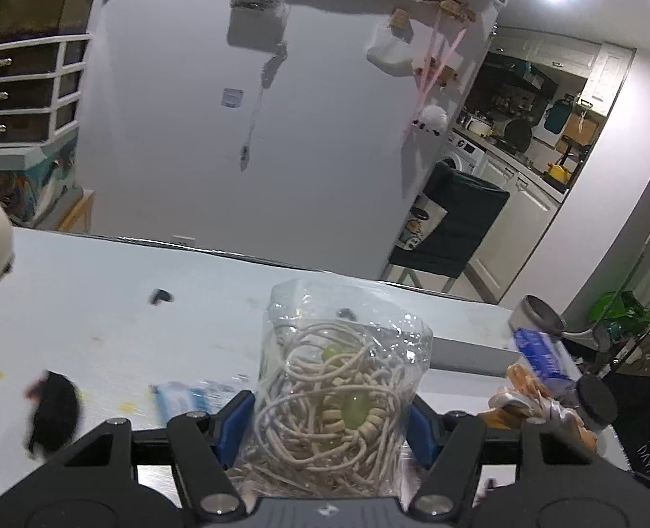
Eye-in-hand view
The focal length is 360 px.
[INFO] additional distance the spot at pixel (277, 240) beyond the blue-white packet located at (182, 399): 0.91 m
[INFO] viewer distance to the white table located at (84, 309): 0.37 m
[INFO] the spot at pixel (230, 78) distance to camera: 0.91 m
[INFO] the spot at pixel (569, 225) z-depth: 1.64 m
